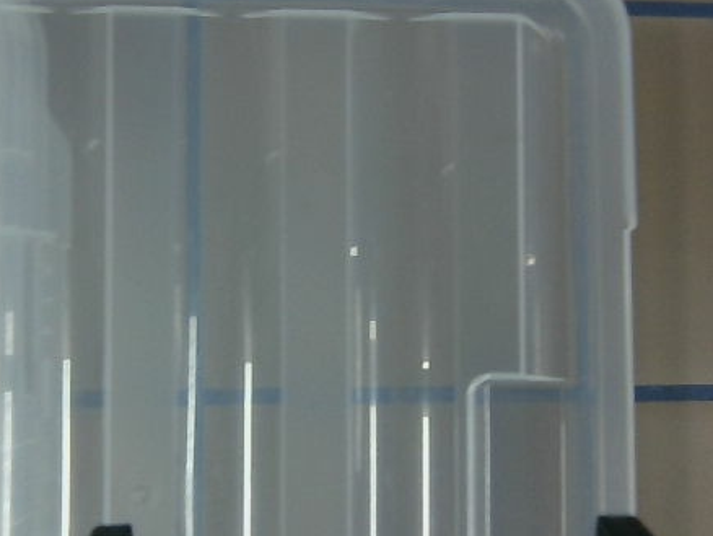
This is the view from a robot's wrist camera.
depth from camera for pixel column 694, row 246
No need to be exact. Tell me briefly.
Depth: 480 millimetres.
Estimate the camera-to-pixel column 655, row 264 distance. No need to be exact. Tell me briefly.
Maybe 477 millimetres.
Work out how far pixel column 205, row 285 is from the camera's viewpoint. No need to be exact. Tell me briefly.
443 millimetres, roughly.
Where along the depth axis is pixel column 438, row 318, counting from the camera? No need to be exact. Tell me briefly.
Maybe 460 millimetres.
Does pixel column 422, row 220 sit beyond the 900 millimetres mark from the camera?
No
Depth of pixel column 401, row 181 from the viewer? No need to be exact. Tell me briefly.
Pixel column 401, row 181 sits about 458 millimetres away.
